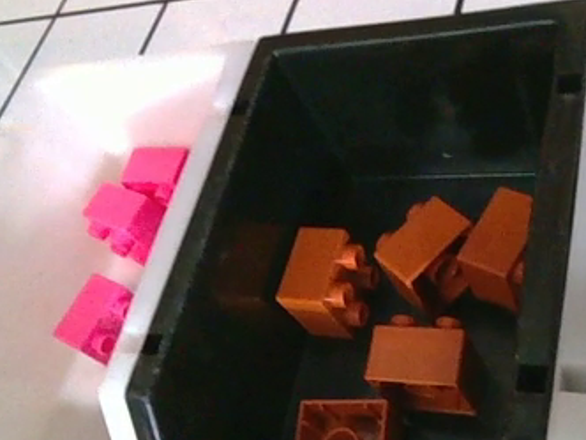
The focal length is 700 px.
### For this image, determine the depth of the black container @ (389, 39). Use a full sentence.
The z-distance from the camera to the black container @ (389, 39) is 23.9 cm.

### For this image, determine the depth of point (420, 306). Use a full sentence.
The z-distance from the camera to point (420, 306) is 25.0 cm.

### For this image, determine the depth of point (369, 2). Use a full sentence.
The z-distance from the camera to point (369, 2) is 38.1 cm.

### For this image, determine the depth of point (521, 396). Use a full sentence.
The z-distance from the camera to point (521, 396) is 15.3 cm.

